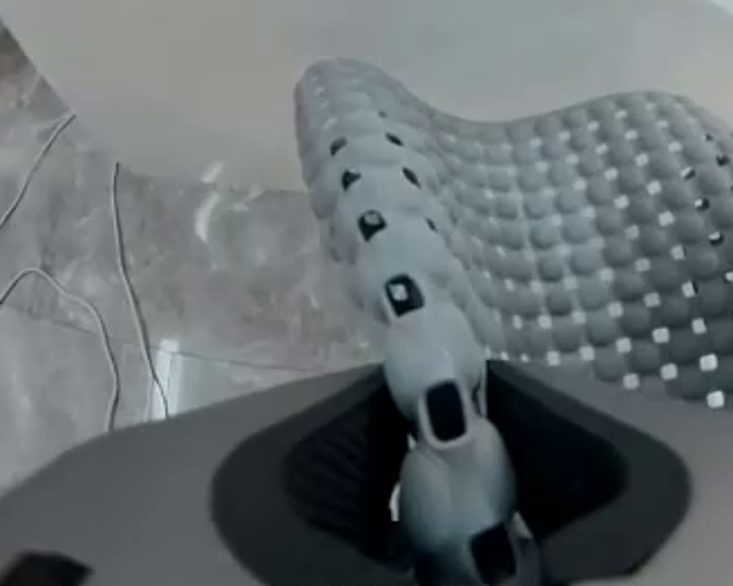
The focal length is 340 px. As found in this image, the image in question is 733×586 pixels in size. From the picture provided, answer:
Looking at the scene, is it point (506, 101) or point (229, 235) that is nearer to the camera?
point (506, 101)

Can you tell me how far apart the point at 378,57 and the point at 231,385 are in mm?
588

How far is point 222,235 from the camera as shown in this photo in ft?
2.223

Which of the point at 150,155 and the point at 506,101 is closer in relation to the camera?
the point at 506,101

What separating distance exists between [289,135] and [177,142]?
0.764 feet

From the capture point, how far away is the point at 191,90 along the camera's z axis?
43.0 cm

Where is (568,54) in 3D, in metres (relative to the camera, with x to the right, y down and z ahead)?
(0.222, -0.263, 0.268)

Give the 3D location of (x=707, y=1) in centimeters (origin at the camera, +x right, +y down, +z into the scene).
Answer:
(33.6, -27.8, 14.0)

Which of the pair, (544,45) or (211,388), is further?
(211,388)

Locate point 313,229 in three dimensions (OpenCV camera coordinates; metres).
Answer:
(-0.107, -0.123, 0.677)

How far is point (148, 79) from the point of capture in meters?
0.413

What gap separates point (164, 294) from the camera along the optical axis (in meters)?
0.666

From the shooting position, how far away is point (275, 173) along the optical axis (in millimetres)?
637

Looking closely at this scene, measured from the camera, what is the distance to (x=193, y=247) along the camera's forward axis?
2.219ft

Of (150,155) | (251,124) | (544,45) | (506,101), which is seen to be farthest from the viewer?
(150,155)

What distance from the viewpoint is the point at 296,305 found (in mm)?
651

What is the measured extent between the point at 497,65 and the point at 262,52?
0.292 m

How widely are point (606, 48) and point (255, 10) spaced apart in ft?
1.329

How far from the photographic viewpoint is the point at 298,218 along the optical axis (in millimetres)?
681

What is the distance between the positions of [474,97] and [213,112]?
0.402 meters

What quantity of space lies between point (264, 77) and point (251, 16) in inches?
3.74

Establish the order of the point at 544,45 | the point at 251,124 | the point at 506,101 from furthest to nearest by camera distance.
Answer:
the point at 251,124 > the point at 506,101 > the point at 544,45

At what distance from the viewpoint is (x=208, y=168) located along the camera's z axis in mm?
645
